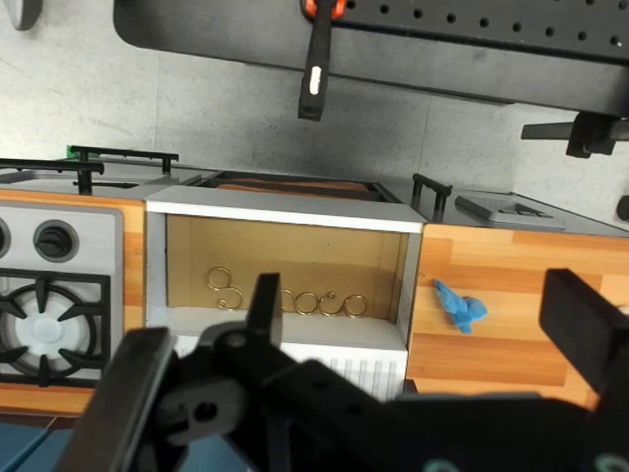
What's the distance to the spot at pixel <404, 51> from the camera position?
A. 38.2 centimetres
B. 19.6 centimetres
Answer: A. 38.2 centimetres
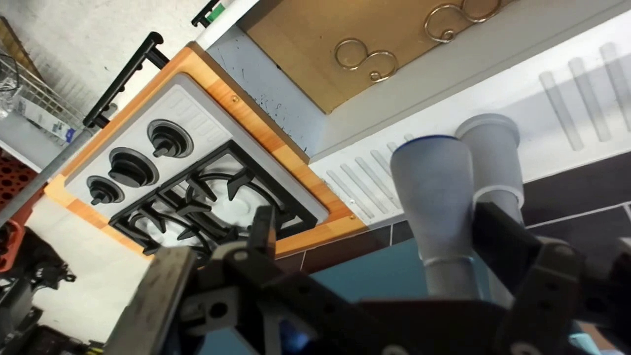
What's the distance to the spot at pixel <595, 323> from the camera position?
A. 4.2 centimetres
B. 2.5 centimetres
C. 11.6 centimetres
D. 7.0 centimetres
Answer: C. 11.6 centimetres
